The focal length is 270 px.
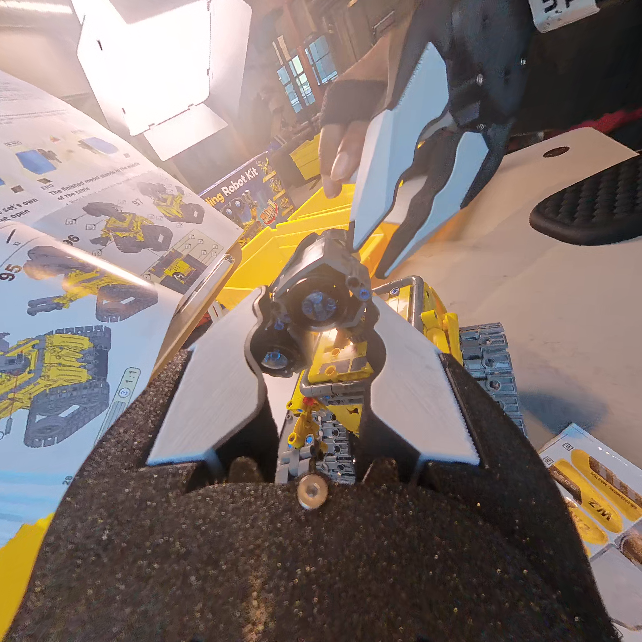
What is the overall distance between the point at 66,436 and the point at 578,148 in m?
0.744

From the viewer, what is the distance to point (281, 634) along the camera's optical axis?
3.7cm

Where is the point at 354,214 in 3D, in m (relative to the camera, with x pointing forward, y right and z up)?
(0.137, 0.017, 0.054)

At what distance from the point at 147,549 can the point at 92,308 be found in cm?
19.4

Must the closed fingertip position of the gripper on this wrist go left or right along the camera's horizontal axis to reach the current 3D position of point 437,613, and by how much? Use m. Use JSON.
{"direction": "right", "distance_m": 0.017}

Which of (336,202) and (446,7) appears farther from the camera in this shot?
(336,202)

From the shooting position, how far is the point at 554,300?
0.908 feet

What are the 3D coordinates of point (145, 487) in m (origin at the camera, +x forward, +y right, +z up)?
(0.056, -0.036, -0.035)

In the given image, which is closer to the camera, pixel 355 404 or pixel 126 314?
pixel 355 404

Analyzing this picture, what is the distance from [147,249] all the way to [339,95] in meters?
0.226

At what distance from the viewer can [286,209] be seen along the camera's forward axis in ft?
2.324

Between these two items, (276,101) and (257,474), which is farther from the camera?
(276,101)

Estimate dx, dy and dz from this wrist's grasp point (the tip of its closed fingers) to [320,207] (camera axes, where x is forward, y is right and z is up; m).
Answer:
(0.486, -0.002, 0.256)

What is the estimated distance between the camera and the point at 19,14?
7.314 ft

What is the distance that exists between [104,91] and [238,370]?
578mm

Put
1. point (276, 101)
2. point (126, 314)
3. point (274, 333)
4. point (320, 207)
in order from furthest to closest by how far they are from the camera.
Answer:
point (276, 101)
point (320, 207)
point (126, 314)
point (274, 333)

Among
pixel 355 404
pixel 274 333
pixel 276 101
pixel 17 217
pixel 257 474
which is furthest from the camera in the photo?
pixel 276 101

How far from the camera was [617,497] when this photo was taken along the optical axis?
6.44 inches

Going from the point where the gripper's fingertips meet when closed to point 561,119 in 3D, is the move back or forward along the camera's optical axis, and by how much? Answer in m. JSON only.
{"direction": "forward", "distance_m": 0.111}

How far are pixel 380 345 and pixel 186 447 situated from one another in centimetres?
6.8

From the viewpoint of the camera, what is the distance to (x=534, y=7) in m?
0.144

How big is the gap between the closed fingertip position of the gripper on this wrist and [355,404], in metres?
0.071

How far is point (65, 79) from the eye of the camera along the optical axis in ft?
8.598

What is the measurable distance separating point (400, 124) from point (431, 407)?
0.131 metres

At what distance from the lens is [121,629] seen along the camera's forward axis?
3.7 cm

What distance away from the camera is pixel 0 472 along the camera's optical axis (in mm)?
136

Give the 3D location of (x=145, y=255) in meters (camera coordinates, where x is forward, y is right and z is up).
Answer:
(0.266, -0.173, 0.064)
